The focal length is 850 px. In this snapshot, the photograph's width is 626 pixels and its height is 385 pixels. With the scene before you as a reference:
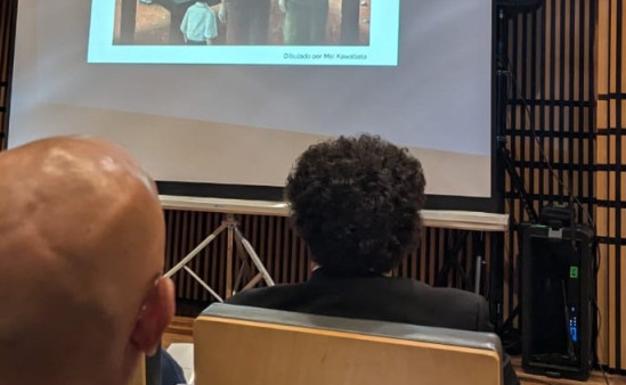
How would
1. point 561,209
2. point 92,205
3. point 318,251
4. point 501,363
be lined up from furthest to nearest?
point 561,209 → point 318,251 → point 501,363 → point 92,205

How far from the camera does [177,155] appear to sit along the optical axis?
15.9 ft

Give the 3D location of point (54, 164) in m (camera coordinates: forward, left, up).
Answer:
(0.78, 0.25, 0.03)

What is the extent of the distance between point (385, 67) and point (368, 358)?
3.25m

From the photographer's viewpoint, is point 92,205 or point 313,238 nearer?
point 92,205

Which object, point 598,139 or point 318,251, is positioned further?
point 598,139

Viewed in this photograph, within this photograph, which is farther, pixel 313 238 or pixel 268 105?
pixel 268 105

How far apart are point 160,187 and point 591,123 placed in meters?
2.47

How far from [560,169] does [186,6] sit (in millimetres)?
2322

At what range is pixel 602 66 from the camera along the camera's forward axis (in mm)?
4559

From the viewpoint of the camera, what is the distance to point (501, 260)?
4959mm

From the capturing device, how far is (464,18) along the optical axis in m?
4.40

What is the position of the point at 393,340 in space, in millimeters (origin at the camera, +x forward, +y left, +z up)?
(1371, -121, -226)

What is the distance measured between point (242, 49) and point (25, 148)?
3945mm

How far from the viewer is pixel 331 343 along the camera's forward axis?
4.59 feet

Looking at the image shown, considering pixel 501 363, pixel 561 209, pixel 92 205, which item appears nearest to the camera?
pixel 92 205

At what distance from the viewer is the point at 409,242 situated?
205cm

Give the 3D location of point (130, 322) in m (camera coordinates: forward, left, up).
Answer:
(0.82, 0.18, -0.12)

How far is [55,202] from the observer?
77cm

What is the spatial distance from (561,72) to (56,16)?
305 centimetres

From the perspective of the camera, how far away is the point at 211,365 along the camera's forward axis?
1506mm

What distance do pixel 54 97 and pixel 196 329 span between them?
12.9ft

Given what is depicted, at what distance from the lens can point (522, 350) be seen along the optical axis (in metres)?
4.18
